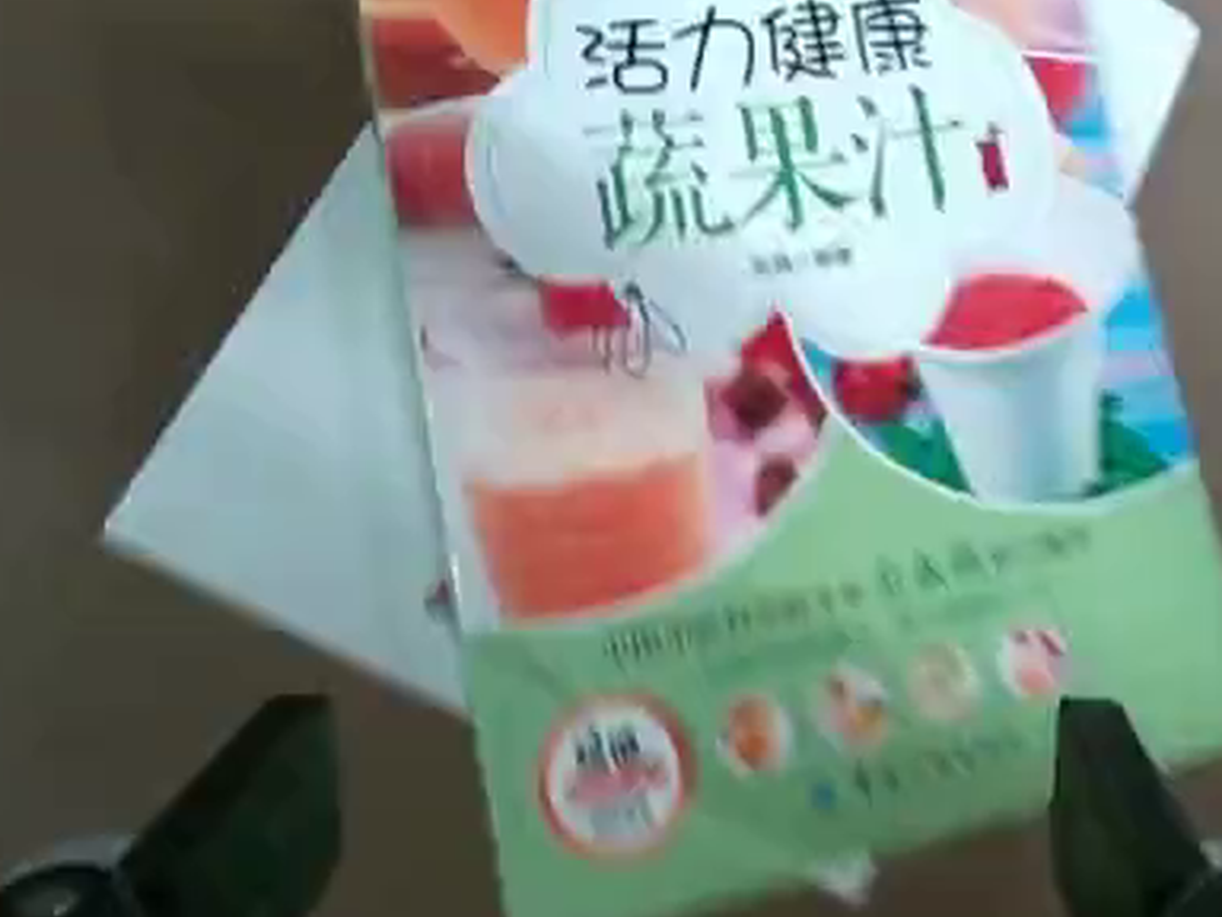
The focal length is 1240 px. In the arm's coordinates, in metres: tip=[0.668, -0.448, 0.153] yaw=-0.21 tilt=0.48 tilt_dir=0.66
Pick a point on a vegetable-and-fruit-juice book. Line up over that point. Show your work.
Vegetable-and-fruit-juice book: pixel (819, 488)
Spot straight below the gripper: (582, 678)
Error right in the image ≈ 0.051 m
Error up in the image ≈ 0.039 m
Image right, in the arm's axes = (cos(yaw), sin(yaw)) = (cos(-0.21), sin(-0.21)) = (0.978, -0.208)
Image up, in the arm's axes = (-sin(yaw), cos(yaw)) = (0.208, 0.978)
Move = error right × image right + error up × image up = 0.051 × (0.978, -0.208) + 0.039 × (0.208, 0.978) = (0.058, 0.028) m
Target = tip + move = (0.668, -0.448) + (0.058, 0.028) = (0.726, -0.420) m
Length of the move = √(0.058² + 0.028²) = 0.064 m
Already lined up (within 0.02 m)? 0.064 ≥ 0.02, so no
